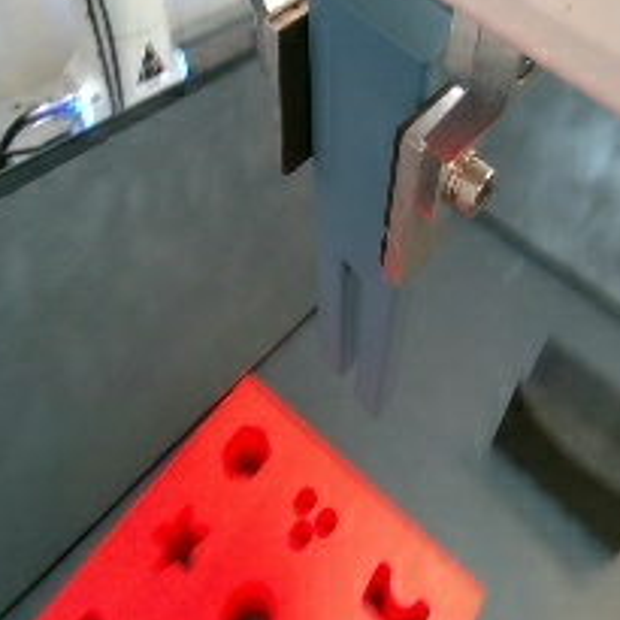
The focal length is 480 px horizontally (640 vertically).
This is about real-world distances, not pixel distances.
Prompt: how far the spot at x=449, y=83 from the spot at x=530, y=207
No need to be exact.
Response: Best guess: 55 cm.

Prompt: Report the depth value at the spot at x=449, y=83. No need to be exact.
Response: 11 cm from the camera.

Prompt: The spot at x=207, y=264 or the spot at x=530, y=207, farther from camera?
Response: The spot at x=530, y=207 is the farther one.

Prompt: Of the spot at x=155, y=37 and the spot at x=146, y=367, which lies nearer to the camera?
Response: The closer one is the spot at x=146, y=367.

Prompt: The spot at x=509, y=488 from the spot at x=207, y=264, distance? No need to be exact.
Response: roughly 32 cm

